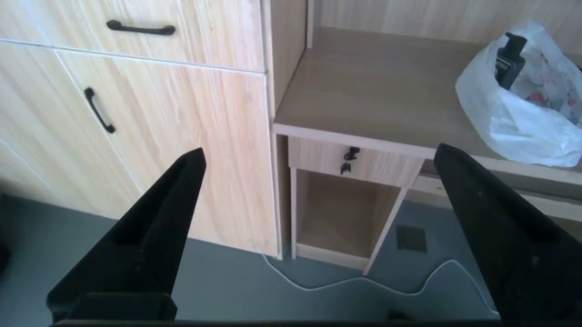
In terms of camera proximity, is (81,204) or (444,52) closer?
(444,52)

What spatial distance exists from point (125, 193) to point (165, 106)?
44.7cm

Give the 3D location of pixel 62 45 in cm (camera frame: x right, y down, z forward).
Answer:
(-43.2, -23.5, 56.4)

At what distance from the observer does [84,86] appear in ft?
2.055

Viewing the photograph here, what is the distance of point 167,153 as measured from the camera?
72.8cm

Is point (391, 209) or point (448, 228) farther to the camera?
point (448, 228)

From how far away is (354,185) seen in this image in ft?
3.730

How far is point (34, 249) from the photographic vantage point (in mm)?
1090

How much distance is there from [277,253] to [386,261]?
394 mm

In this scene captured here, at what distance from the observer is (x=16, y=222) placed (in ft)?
3.779

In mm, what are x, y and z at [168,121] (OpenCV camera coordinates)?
(-262, -104, 647)

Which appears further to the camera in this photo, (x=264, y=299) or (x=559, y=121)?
(x=264, y=299)

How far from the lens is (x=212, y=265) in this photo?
1062 millimetres

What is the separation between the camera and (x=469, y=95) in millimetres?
580

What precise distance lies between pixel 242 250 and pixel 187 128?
0.593 meters

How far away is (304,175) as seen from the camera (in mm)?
820

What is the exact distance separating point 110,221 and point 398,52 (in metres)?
1.162
